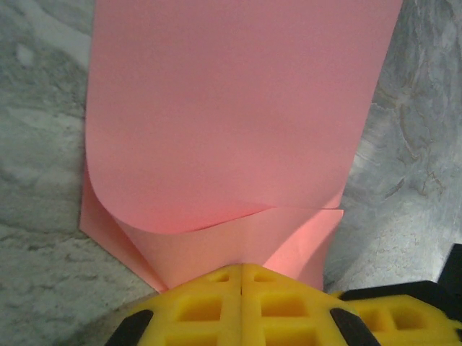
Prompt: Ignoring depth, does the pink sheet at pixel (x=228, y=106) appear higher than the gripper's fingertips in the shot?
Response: yes

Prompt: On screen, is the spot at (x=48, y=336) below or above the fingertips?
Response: below

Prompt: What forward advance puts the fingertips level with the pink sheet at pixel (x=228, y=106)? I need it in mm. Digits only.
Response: 7

